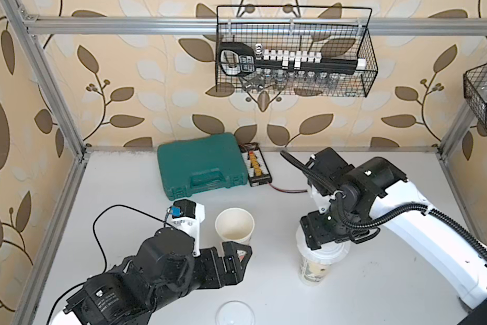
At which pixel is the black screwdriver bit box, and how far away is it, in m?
(252, 149), 1.225 m
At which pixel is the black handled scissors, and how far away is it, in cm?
(237, 58), 85.2 cm
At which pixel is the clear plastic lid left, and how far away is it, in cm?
(235, 320), 87.7 cm
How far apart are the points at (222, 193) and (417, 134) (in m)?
0.652
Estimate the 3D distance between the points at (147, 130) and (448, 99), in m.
0.915
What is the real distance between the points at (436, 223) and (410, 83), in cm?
71.6
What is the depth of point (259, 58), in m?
0.843
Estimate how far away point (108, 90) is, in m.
1.110
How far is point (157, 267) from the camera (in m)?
0.490
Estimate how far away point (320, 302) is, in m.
0.931
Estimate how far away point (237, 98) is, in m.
1.132
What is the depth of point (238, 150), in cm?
118.2
